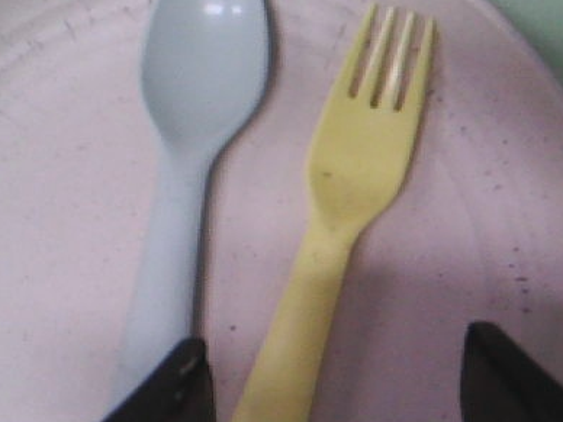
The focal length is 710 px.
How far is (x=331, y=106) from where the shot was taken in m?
0.184

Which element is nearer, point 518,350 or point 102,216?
point 518,350

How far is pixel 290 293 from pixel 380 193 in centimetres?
3.4

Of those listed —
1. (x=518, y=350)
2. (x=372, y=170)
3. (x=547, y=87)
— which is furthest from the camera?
(x=372, y=170)

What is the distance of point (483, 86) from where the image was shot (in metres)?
0.175

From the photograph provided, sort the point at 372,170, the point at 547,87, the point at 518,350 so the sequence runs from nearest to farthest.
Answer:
the point at 518,350
the point at 547,87
the point at 372,170

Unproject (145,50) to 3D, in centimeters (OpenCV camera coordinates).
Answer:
(-3.5, -4.2, 18.8)

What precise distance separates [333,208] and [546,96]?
5.7 cm

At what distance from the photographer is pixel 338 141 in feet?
0.599

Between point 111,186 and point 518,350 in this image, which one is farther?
point 111,186

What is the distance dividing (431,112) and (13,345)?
12.0 centimetres

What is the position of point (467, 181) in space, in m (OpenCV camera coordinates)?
(0.048, -0.007, 0.181)

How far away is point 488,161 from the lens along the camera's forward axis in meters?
0.179

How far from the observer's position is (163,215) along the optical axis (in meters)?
0.179

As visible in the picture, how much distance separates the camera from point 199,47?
0.183m

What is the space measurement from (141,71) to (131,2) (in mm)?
20

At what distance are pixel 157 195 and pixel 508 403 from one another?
11.4cm

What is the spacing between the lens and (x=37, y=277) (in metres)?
0.185

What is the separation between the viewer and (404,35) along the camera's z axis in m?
0.179

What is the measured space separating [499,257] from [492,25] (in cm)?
5.8

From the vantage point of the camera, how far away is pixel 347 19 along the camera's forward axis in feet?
0.607

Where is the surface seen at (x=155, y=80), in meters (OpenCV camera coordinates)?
(-0.032, -0.034, 0.186)

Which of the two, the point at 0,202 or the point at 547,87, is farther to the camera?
the point at 0,202
